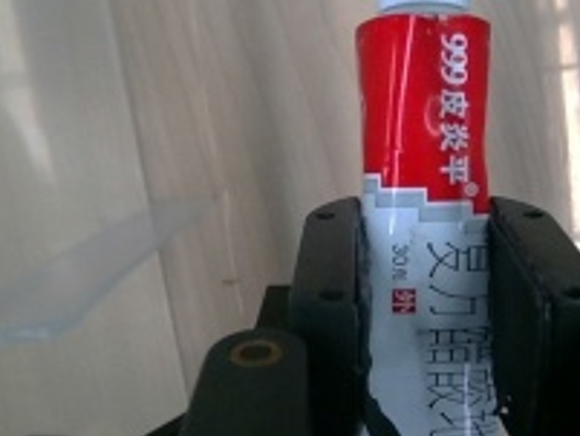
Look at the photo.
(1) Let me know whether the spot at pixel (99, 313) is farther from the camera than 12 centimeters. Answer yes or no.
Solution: Yes
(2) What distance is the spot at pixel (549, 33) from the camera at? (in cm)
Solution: About 14.8 centimeters
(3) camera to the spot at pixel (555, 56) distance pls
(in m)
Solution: About 0.149 meters
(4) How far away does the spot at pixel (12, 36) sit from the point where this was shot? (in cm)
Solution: About 15.8 centimeters
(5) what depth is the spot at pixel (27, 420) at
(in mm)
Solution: About 177 millimeters
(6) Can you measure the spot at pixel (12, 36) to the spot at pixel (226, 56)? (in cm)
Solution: About 5.1 centimeters
